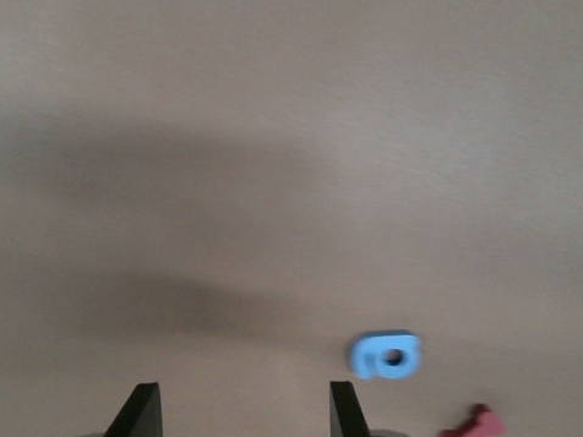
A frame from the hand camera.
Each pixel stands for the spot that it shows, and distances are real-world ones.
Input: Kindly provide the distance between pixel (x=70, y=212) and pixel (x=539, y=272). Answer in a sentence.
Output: They're about 244 mm apart.
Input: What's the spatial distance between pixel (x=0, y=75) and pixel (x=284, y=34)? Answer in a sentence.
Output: It comes to 140 mm.
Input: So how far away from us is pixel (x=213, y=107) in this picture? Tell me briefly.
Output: 233 mm from the camera.
